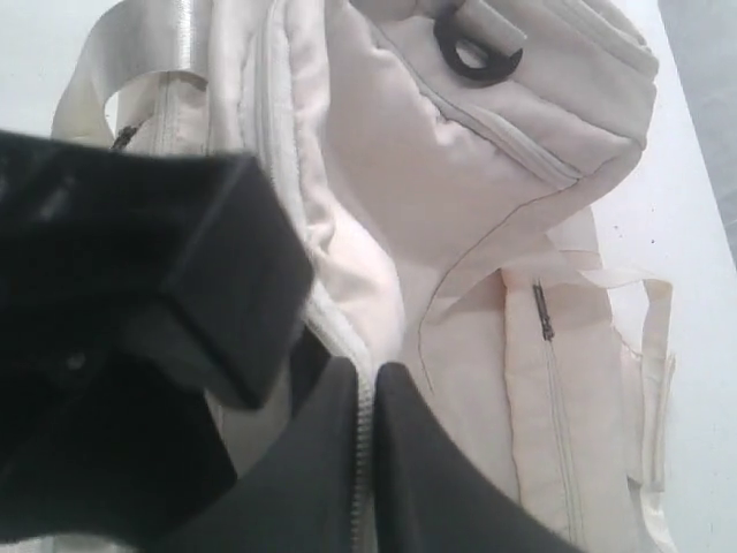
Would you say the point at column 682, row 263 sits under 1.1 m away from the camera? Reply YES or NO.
YES
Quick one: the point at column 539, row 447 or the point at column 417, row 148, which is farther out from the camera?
That's the point at column 539, row 447.
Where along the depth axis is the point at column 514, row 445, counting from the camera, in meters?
Roughly 0.382 m from the viewpoint.
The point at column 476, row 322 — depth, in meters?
About 0.407 m.
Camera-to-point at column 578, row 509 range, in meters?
About 0.371 m.
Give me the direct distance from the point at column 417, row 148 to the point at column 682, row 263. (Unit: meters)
About 0.389 m apart.
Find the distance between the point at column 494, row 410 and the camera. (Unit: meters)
The point at column 494, row 410 sits about 0.390 m away.
